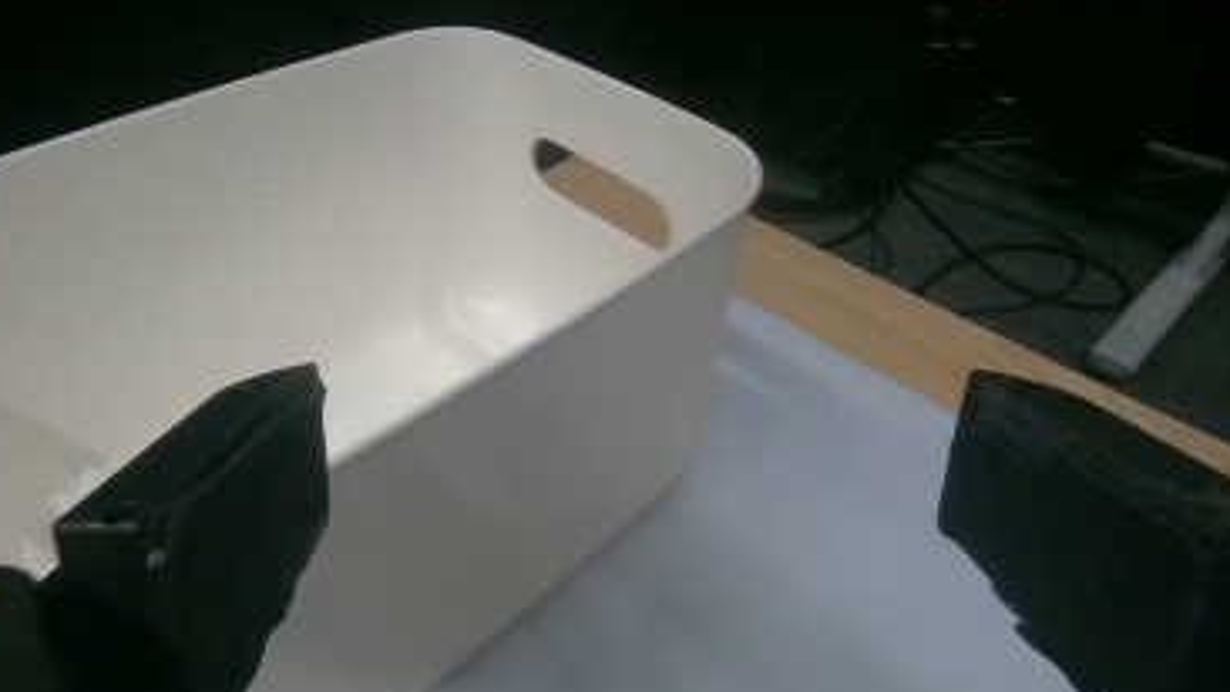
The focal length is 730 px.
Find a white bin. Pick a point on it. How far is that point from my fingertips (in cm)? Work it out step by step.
Where the fingertips would meet: at (617, 407), depth ≈ 11.2 cm
White bin: at (310, 216), depth ≈ 32.1 cm
Ahead = object depth − fingertip depth = 32.1 − 11.2 = 20.9 cm
Right of the fingertips ≈ -11.8 cm
Down from the fingertips ≈ -7.2 cm
Straight-line distance = √(ahead² + right² + down²) = √(20.9² + (-11.8)² + (-7.2)²) = 25.1 cm
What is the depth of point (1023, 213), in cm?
153.2
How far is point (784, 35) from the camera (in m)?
1.296
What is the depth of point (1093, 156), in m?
1.509
